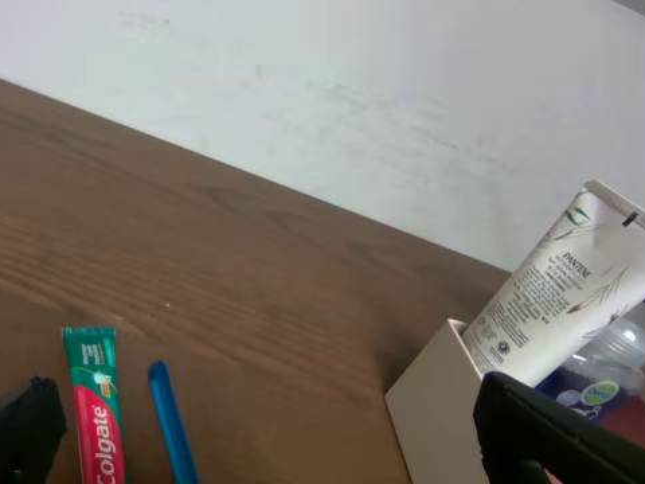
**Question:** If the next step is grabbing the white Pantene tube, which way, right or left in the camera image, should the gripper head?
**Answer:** right

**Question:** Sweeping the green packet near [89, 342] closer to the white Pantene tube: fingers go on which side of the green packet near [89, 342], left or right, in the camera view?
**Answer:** left

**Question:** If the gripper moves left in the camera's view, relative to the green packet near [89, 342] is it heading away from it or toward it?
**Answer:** toward it

